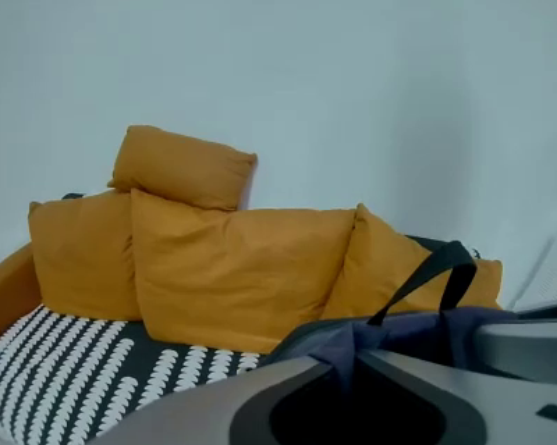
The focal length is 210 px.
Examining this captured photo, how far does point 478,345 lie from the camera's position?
0.263ft

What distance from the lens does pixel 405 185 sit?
567 millimetres

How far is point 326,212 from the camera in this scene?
0.50m

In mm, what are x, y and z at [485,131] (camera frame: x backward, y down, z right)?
(-457, -337, 638)

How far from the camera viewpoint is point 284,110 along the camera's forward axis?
564 mm

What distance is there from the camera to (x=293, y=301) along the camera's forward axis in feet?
1.50

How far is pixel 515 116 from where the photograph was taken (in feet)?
1.33

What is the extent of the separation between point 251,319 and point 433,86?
0.82 metres

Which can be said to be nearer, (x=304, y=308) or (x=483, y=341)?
(x=483, y=341)

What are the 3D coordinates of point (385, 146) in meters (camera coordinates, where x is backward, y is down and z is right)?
(-0.547, -0.231, 0.294)

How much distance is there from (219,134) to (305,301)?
0.51 meters

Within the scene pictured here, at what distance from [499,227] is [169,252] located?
1.09m

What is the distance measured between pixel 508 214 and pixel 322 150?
0.77m

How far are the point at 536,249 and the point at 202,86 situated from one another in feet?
4.88

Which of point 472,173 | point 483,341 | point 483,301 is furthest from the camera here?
point 472,173

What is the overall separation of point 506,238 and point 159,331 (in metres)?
1.27

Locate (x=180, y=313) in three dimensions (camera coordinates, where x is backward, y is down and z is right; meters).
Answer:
(-0.500, 0.216, -0.253)

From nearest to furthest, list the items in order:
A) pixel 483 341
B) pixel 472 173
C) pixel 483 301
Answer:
1. pixel 483 341
2. pixel 483 301
3. pixel 472 173

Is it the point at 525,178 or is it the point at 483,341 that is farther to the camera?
the point at 525,178

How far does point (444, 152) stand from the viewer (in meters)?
0.51

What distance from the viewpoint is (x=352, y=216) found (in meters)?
0.47

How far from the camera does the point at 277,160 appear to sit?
1.981 ft

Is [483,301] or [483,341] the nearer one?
[483,341]
